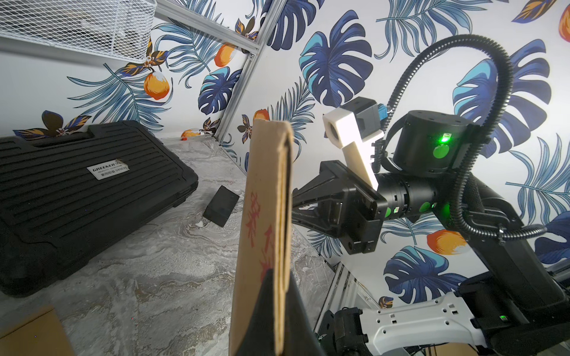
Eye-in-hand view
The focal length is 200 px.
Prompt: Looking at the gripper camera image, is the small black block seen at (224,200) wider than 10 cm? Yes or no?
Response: No

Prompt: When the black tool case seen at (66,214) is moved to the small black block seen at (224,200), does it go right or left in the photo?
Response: Right

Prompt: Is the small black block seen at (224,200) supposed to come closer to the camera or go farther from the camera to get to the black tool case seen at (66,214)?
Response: Closer

